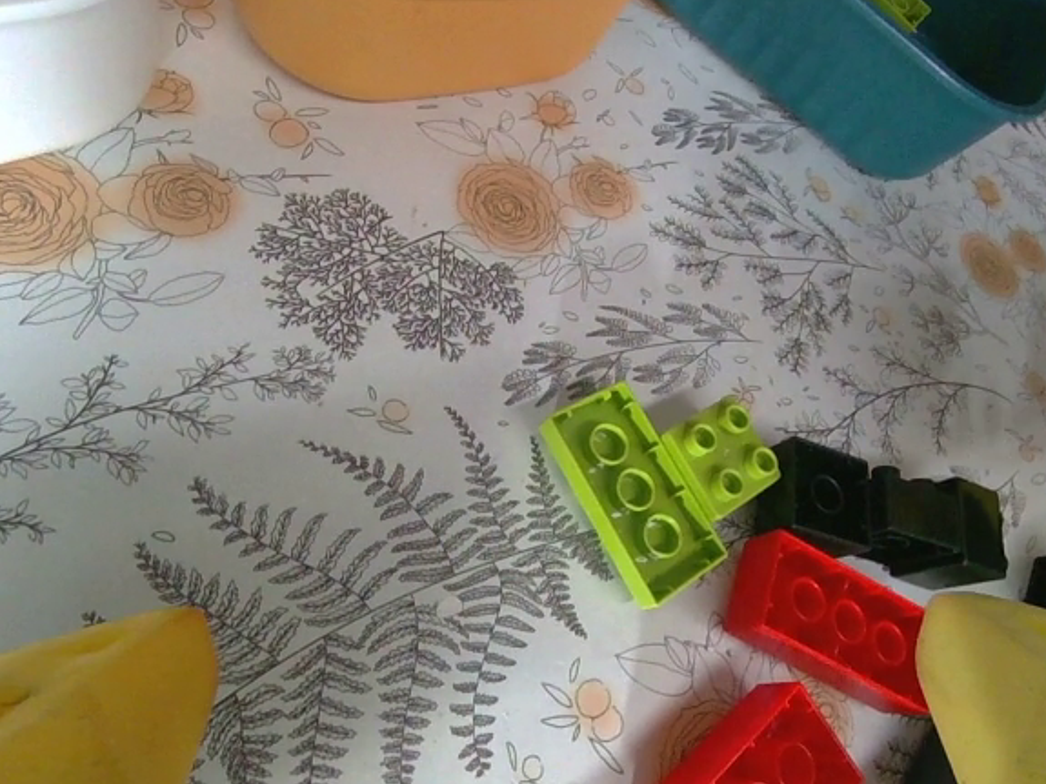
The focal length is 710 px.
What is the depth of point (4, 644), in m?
0.15
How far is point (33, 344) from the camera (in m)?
0.18
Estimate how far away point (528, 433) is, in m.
0.22
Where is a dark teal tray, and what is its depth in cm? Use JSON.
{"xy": [895, 99], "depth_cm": 30.2}
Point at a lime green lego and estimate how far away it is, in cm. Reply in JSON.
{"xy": [661, 541], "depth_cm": 21.8}
